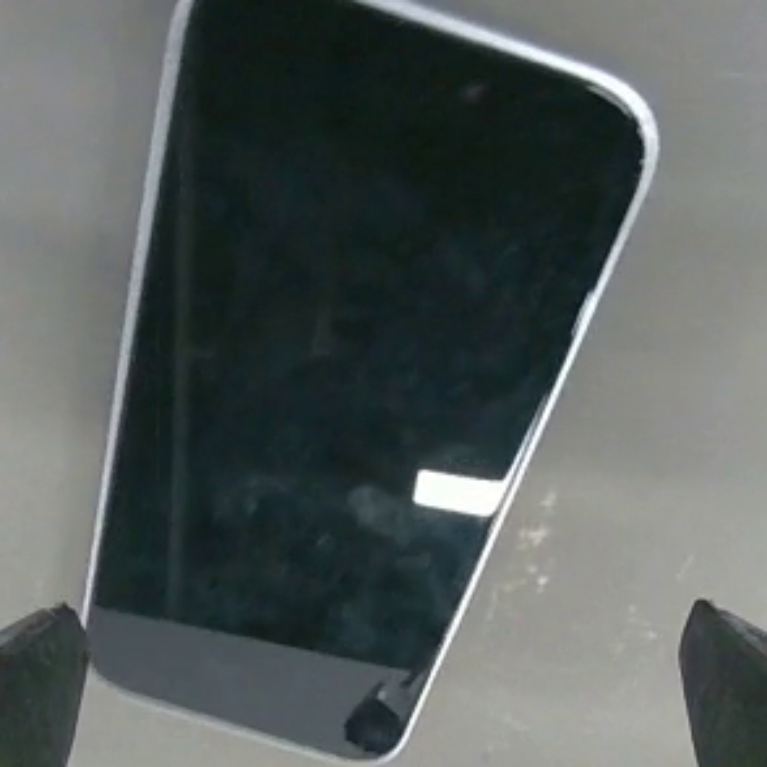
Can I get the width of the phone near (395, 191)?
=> 7.4cm
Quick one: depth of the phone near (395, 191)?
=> 15.9cm
